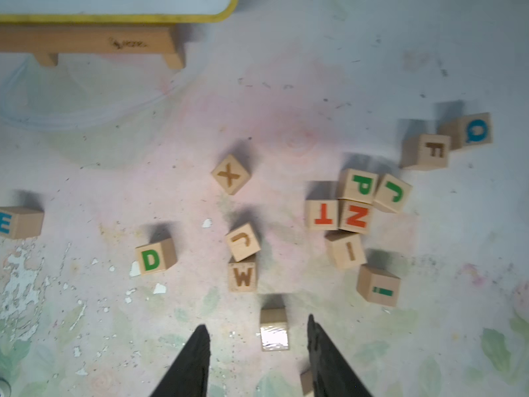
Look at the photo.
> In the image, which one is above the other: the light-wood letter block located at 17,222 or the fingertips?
the light-wood letter block located at 17,222
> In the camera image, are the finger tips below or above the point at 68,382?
above
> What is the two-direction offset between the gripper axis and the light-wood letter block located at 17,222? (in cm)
26.9 centimetres left, 4.2 centimetres down
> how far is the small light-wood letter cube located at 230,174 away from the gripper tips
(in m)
0.163 metres
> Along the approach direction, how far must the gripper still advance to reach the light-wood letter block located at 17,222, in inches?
6.0 inches
